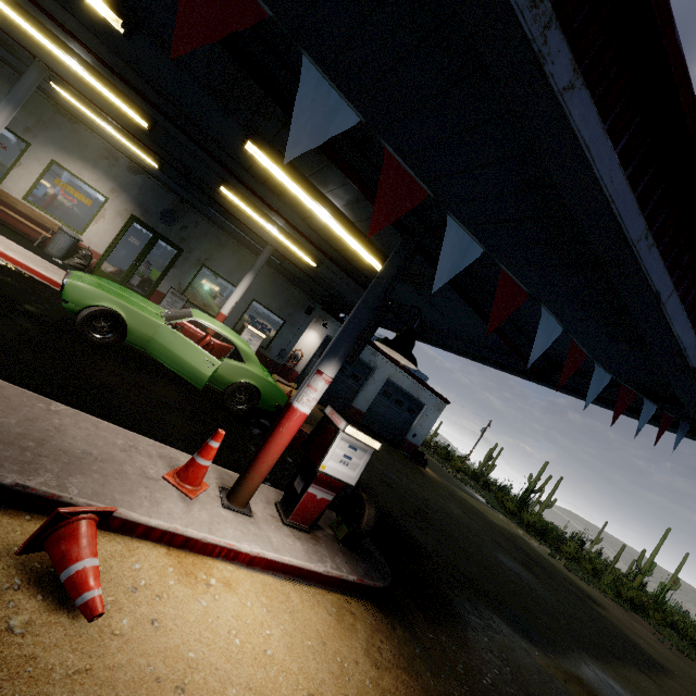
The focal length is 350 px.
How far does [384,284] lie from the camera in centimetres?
423

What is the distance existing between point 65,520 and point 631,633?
2241 cm

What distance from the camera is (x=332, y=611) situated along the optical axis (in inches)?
151

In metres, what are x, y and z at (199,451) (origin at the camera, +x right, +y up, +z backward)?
(-1.66, -1.16, -3.90)

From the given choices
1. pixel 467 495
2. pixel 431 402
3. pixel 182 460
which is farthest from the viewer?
pixel 467 495

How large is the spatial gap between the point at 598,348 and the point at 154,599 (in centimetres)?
533

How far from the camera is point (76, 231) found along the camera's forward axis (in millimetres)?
11602

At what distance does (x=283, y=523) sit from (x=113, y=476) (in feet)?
6.73

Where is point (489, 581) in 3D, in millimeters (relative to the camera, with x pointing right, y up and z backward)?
(3479, -5719, -8531)

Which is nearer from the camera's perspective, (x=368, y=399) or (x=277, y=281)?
(x=277, y=281)

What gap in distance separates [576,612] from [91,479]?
15.3 m

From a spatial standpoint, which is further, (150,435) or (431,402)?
(431,402)

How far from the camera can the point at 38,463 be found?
2.89 metres

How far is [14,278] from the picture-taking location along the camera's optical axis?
711cm

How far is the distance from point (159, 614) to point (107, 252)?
512 inches

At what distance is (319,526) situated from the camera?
4988mm

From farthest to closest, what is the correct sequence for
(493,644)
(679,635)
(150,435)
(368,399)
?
(679,635) > (368,399) > (493,644) > (150,435)

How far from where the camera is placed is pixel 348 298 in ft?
38.9

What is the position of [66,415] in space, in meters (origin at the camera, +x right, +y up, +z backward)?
(-3.00, -0.72, -3.71)

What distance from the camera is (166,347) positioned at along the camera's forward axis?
6.86 m

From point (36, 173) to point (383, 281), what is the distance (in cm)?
1298

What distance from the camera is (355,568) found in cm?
455

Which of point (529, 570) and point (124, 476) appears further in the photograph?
point (529, 570)
